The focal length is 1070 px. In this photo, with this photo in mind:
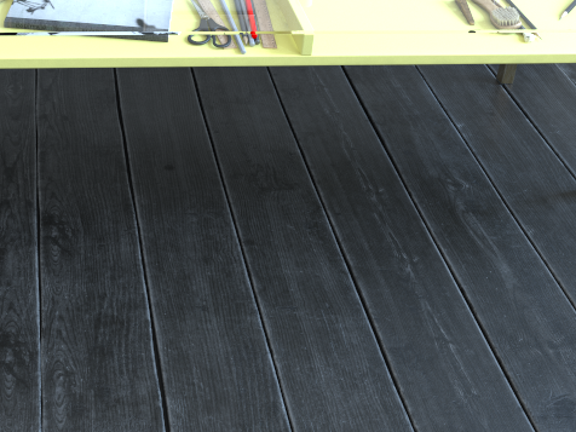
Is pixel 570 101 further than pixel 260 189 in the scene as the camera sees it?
Yes

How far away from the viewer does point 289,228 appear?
196cm

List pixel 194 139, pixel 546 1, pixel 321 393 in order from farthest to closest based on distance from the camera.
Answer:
1. pixel 546 1
2. pixel 194 139
3. pixel 321 393

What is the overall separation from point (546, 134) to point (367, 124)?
0.37 meters

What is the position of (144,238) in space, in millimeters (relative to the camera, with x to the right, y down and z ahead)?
(-248, 41, 1879)

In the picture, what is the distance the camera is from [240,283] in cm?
182

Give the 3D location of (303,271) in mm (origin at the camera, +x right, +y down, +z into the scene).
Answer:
(24, 91, 1868)

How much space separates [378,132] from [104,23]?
9274mm

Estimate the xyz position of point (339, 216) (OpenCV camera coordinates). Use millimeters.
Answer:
(92, -2, 2006)

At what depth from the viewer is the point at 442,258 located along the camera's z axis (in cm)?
194

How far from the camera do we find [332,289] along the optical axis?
1840 millimetres

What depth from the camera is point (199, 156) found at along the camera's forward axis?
210cm

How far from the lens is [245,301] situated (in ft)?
5.86

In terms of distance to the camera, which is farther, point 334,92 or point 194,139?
point 334,92

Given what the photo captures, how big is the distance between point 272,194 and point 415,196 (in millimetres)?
272

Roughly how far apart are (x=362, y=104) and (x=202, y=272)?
69cm

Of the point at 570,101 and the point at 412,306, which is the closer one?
the point at 412,306

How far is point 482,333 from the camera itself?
5.92ft

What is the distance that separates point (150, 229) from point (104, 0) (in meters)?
9.72

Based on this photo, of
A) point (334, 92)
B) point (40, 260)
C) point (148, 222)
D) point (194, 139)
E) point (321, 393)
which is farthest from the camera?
point (334, 92)

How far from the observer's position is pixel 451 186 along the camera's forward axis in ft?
6.96

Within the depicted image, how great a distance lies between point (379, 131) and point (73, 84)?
25.9 inches

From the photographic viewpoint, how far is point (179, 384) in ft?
5.34
